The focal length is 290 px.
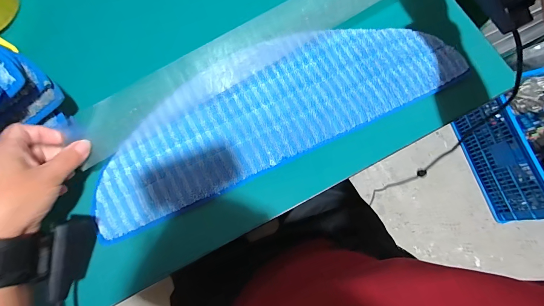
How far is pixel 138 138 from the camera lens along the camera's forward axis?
14.21 inches

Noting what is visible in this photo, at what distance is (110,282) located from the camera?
0.33 metres

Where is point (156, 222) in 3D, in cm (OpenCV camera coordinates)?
(-13.9, 8.3, 35.1)

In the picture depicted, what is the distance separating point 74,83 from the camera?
40.0cm

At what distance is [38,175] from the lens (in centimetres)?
25.6

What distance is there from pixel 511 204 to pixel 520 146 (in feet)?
0.73

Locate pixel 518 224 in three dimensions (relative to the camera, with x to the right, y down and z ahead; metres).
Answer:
(0.907, 0.263, 1.073)

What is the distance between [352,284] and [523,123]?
1011 millimetres

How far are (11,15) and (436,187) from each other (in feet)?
4.14

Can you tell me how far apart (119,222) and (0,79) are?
0.580 feet

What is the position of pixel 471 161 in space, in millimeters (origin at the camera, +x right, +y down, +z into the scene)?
(778, 33, 1142)

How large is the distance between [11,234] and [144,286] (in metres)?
0.15

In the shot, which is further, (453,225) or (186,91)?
(453,225)

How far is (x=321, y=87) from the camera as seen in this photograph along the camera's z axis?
386 mm

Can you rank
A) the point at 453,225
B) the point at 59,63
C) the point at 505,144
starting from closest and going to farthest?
the point at 59,63 → the point at 505,144 → the point at 453,225

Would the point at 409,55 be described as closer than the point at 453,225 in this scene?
Yes

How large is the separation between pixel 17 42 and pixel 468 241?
4.453ft

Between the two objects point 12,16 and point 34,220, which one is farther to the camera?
point 12,16

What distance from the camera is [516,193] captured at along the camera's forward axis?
997 mm

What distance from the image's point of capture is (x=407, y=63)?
1.319 ft

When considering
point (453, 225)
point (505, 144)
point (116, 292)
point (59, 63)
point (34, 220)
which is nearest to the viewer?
point (34, 220)

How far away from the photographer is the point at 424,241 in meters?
1.06

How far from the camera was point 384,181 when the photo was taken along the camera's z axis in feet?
3.66
